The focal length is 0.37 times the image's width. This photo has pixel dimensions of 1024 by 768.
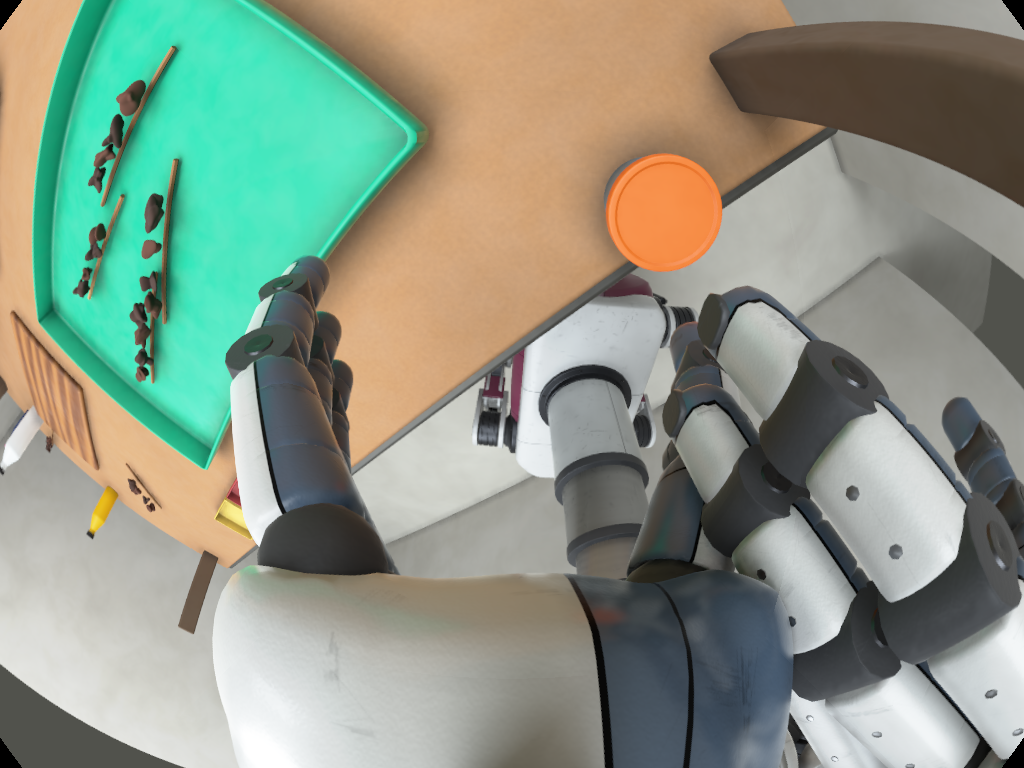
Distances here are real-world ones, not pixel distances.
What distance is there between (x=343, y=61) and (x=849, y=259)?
1765 mm

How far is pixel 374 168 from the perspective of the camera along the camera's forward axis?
25.9 cm

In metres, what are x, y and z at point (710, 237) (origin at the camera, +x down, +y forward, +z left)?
(-0.115, 0.251, -0.156)

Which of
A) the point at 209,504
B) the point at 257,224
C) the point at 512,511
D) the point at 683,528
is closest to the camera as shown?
the point at 683,528

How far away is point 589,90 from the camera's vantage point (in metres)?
0.224

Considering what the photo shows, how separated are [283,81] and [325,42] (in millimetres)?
48

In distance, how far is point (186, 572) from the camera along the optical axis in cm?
121.7

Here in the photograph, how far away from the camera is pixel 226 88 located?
186 millimetres

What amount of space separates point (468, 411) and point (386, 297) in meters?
1.245

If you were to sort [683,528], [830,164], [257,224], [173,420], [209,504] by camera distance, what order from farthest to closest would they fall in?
[830,164] > [209,504] > [173,420] > [257,224] > [683,528]

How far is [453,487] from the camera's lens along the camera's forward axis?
6.402 ft

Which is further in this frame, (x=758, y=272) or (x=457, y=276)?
(x=758, y=272)

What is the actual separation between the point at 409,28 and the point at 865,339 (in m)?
1.592

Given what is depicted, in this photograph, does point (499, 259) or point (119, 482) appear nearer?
point (499, 259)

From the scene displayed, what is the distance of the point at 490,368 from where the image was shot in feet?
1.358

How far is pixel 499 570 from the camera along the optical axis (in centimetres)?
162.7

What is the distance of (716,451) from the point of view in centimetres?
6.0

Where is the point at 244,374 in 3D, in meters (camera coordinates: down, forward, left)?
(-0.002, 0.061, 0.053)

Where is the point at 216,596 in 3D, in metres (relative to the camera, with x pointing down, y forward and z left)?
(1.092, 1.281, 1.519)

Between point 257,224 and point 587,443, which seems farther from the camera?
point 587,443

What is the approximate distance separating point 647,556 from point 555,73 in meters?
0.309

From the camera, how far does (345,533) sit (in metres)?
0.042
